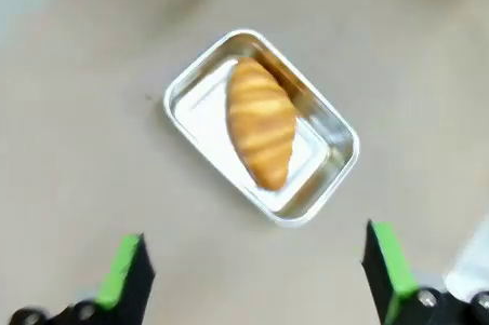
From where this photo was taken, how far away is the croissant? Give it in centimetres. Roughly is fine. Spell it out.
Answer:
thirty-nine centimetres
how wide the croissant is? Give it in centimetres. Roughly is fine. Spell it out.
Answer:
seven centimetres
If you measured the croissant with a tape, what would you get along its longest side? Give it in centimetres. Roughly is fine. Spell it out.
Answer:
thirteen centimetres
